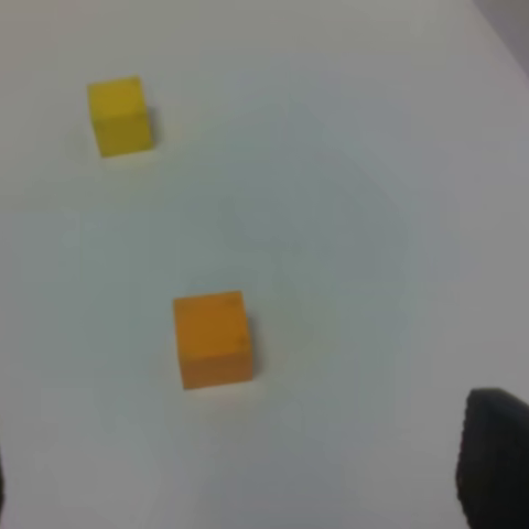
the yellow cube located at <119, 116> width estimate (mm) = 35
the yellow cube located at <119, 116>-the orange cube located at <213, 338> closer to camera = orange cube
